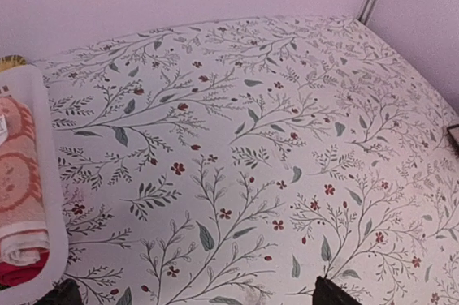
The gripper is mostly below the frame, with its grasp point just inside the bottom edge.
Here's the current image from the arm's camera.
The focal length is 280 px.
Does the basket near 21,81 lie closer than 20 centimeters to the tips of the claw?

no

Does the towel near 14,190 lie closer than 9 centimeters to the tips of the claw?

no

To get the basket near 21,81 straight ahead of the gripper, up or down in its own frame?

up

